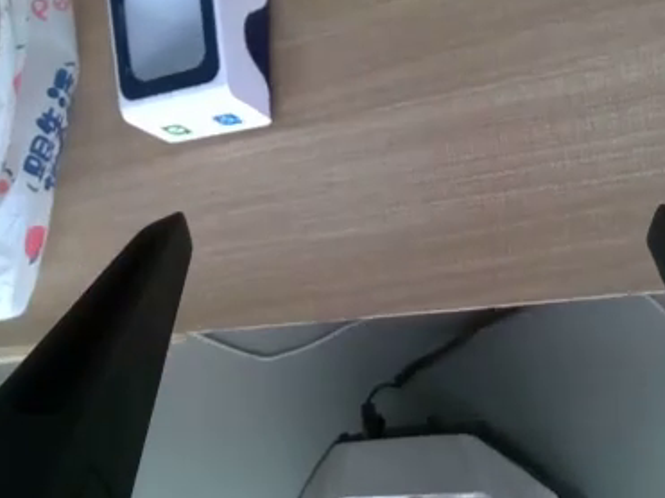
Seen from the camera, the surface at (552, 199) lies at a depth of 0.319 m.
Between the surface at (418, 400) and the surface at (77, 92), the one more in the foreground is the surface at (77, 92).
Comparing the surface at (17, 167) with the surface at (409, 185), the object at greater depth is the surface at (17, 167).
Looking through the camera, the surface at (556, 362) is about 0.974 m away.
